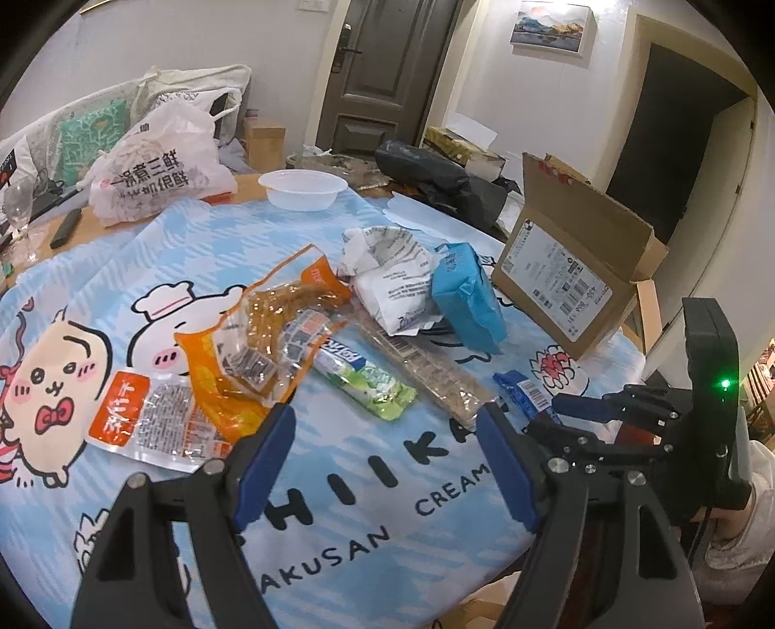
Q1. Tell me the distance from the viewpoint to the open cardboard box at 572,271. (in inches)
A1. 10.3 in

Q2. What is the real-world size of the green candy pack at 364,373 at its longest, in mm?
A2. 71 mm

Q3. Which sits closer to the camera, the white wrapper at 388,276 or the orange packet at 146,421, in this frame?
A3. the orange packet

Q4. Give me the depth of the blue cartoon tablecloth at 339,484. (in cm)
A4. 14.7 cm

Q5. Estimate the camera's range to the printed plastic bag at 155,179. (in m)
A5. 0.269 m

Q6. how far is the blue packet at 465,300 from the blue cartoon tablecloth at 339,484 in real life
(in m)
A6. 0.149 m

